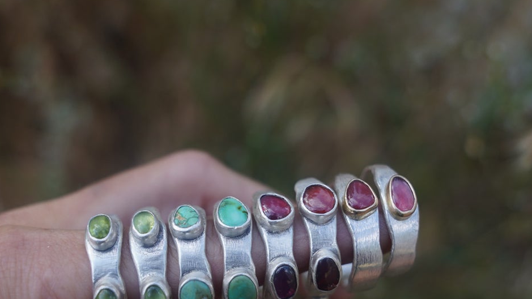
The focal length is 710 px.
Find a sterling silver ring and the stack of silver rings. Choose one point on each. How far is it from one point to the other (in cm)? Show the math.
Sterling silver ring: pixel (152, 274), depth: about 11.4 cm
Stack of silver rings: pixel (239, 253), depth: about 11.6 cm
Difference in the image plane: about 1.4 cm
Depth difference = 11.6 - 11.4 = 0.2 cm
Distance = sqrt(difference in the image plane^2 + depth difference^2) = sqrt(1.4^2 + 0.2^2) = 1.4 cm
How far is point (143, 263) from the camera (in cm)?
11.5
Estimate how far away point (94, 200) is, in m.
0.143
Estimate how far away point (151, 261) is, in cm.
11.5
